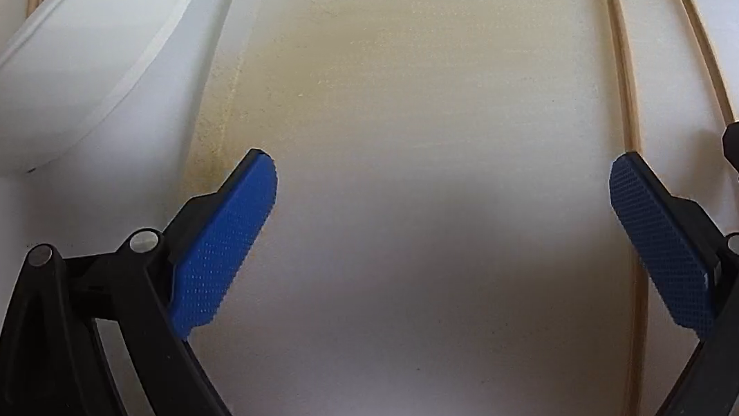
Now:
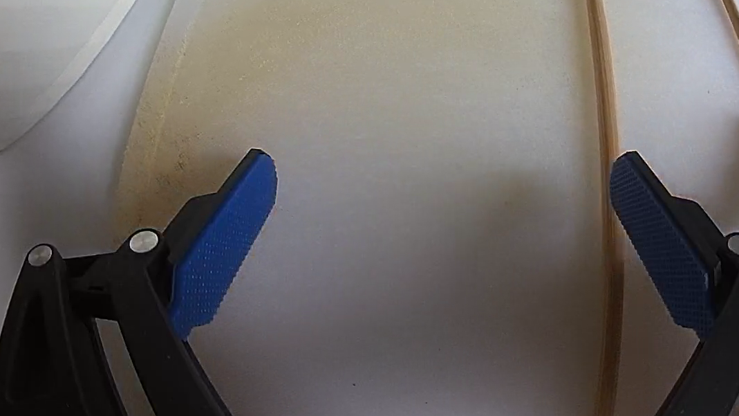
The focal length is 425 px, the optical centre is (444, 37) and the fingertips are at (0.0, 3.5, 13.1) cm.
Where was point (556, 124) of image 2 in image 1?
[585, 132]
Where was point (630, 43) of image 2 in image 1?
[650, 58]
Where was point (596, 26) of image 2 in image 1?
[619, 44]
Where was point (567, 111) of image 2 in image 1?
[593, 121]
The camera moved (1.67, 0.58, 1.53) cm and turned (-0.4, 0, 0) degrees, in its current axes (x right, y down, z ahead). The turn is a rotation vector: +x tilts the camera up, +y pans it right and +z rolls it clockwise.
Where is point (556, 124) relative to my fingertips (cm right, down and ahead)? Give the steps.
Match in image 1: (585, 132)
Lens distortion: too large to triangulate
Estimated depth: about 13.8 cm
Right of the camera: about 3.8 cm
Down from the camera: about 2.9 cm
From the fingertips = (right, down, depth) - fingertips = (3.8, 2.9, 13.8) - (0.0, 3.5, 13.1) = (3.8, -0.6, 0.7) cm
Would closing now pinch that exact spot? maybe
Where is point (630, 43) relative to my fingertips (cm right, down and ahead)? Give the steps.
Match in image 1: (650, 58)
Lens distortion: too large to triangulate
Estimated depth: about 15.9 cm
Right of the camera: about 7.4 cm
Down from the camera: about 0.2 cm
From the fingertips = (right, down, depth) - fingertips = (7.4, 0.2, 15.9) - (0.0, 3.5, 13.1) = (7.4, -3.3, 2.8) cm
Would closing now pinch that exact spot? no
